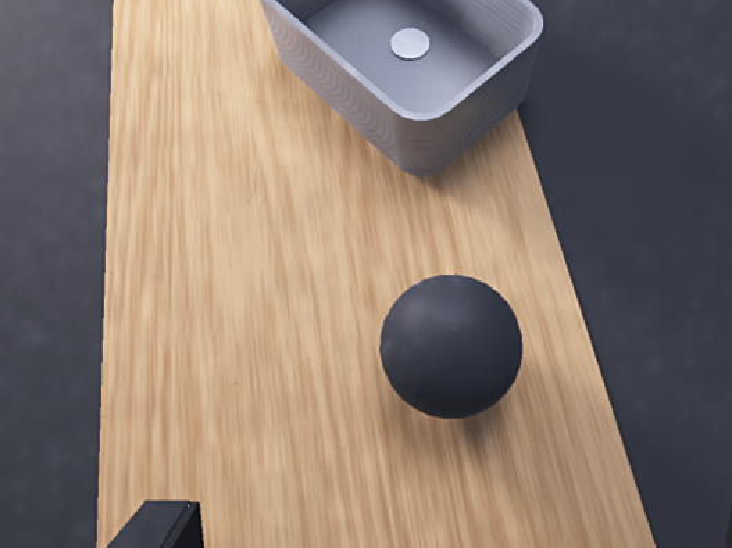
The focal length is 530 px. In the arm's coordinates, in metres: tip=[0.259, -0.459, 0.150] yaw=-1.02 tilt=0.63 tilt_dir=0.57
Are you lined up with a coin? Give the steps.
Coin: pixel (410, 45)
Going straight down, the gripper lands at: (445, 506)
Gap right in the picture ≈ -0.016 m
Gap up in the picture ≈ 0.238 m
Picture right, in the arm's axes = (cos(yaw), sin(yaw)) = (cos(-1.02), sin(-1.02)) = (0.523, -0.852)
Picture up, in the arm's axes = (-sin(yaw), cos(yaw)) = (0.852, 0.523)
Move = gap right × picture right + gap up × picture up = -0.016 × (0.523, -0.852) + 0.238 × (0.852, 0.523) = (0.194, 0.138) m
Target = tip + move = (0.259, -0.459) + (0.194, 0.138) = (0.453, -0.321) m
Length of the move = √(0.194² + 0.138²) = 0.238 m
Lined up (within 0.02 m)? 0.238 ≥ 0.02, so no
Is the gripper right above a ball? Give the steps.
Ball: pixel (450, 346)
Going straight down, the gripper lands at: (445, 506)
Gap right in the picture ≈ 0.001 m
Gap up in the picture ≈ 0.053 m
Picture right, in the arm's axes = (cos(yaw), sin(yaw)) = (cos(-1.02), sin(-1.02)) = (0.523, -0.852)
Picture up, in the arm's axes = (-sin(yaw), cos(yaw)) = (0.852, 0.523)
Move = gap right × picture right + gap up × picture up = 0.001 × (0.523, -0.852) + 0.053 × (0.852, 0.523) = (0.046, 0.027) m
Target = tip + move = (0.259, -0.459) + (0.046, 0.027) = (0.305, -0.432) m
Length of the move = √(0.046² + 0.027²) = 0.053 m
Lined up (within 0.02 m)? 0.053 ≥ 0.02, so no
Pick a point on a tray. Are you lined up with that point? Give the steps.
Tray: pixel (382, 2)
Going straight down, the gripper lands at: (445, 506)
Gap right in the picture ≈ -0.033 m
Gap up in the picture ≈ 0.273 m
Picture right, in the arm's axes = (cos(yaw), sin(yaw)) = (cos(-1.02), sin(-1.02)) = (0.523, -0.852)
Picture up, in the arm's axes = (-sin(yaw), cos(yaw)) = (0.852, 0.523)
Move = gap right × picture right + gap up × picture up = -0.033 × (0.523, -0.852) + 0.273 × (0.852, 0.523) = (0.215, 0.171) m
Target = tip + move = (0.259, -0.459) + (0.215, 0.171) = (0.474, -0.288) m
Length of the move = √(0.215² + 0.171²) = 0.275 m
Lined up (within 0.02 m)? 0.275 ≥ 0.02, so no
